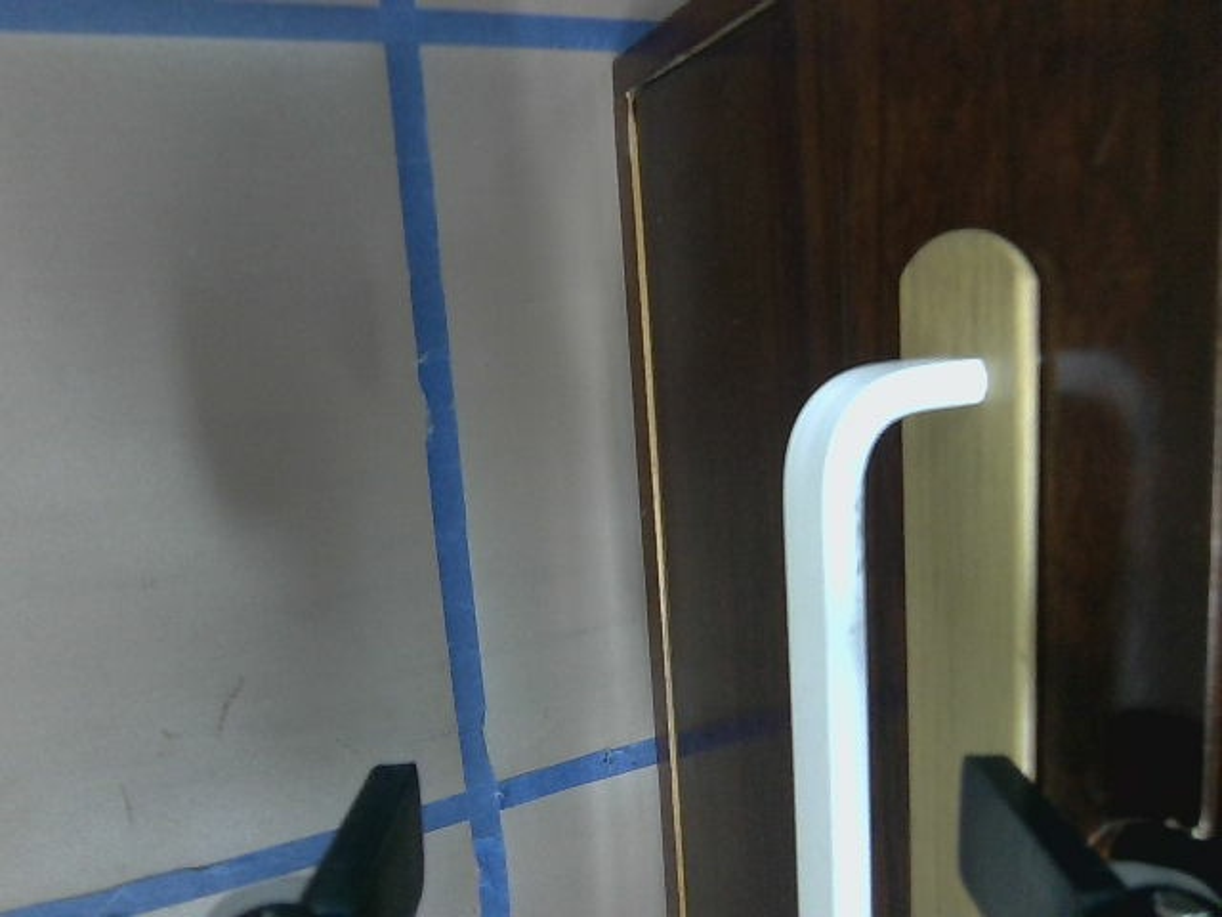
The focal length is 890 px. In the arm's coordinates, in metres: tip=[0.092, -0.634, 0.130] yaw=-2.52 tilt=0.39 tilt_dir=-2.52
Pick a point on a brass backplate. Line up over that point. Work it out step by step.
Brass backplate: at (970, 575)
Where the gripper would land: (497, 600)
Gap right in the picture ≈ 0.046 m
Gap up in the picture ≈ 0.037 m
Picture right, in the arm's axes = (cos(yaw), sin(yaw)) = (cos(-2.52), sin(-2.52)) = (-0.813, -0.582)
Picture up, in the arm's axes = (-sin(yaw), cos(yaw)) = (0.582, -0.813)
Move = gap right · picture right + gap up · picture up = 0.046 · (-0.813, -0.582) + 0.037 · (0.582, -0.813) = (-0.016, -0.057) m
Target = tip + move = (0.092, -0.634) + (-0.016, -0.057) = (0.076, -0.691) m
Distance to move = √((-0.016)² + (-0.057)²) = 0.059 m
Lined up already (within 0.02 m)? 0.059 ≥ 0.02, so no
